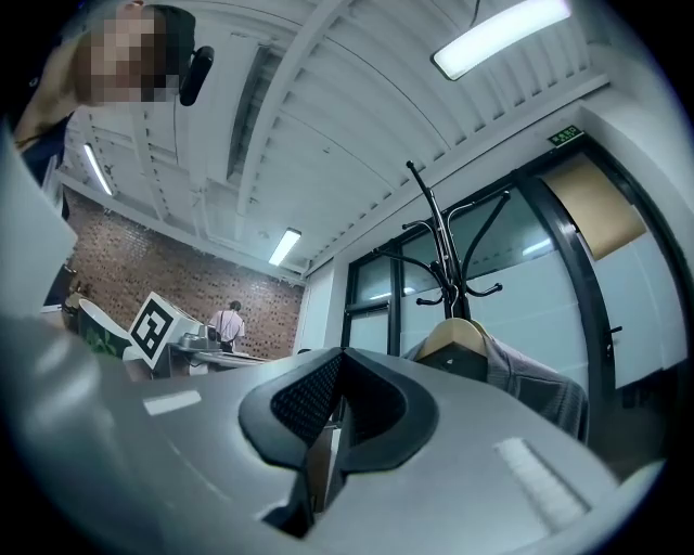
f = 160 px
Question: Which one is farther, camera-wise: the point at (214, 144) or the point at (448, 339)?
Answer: The point at (214, 144).

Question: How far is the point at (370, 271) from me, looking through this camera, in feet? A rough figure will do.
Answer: Approximately 8 feet.

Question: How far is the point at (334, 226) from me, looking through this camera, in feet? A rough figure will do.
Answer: Approximately 8 feet.

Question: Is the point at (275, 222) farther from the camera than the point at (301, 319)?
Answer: No.

